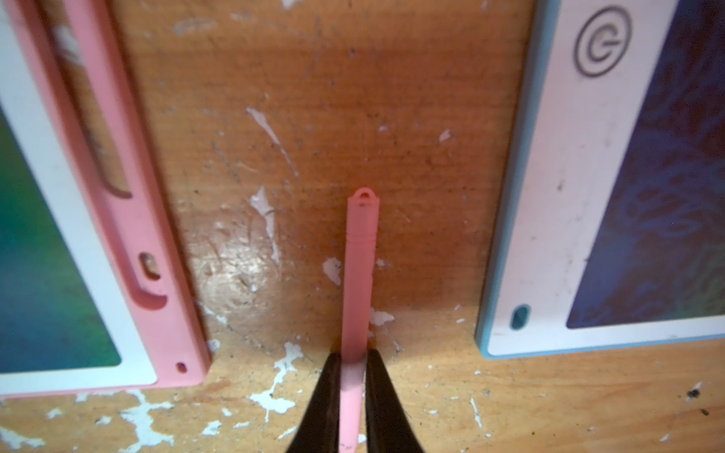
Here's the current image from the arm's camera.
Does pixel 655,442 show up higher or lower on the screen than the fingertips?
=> Lower.
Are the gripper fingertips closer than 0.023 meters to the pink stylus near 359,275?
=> No.
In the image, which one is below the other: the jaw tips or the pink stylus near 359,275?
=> The jaw tips.
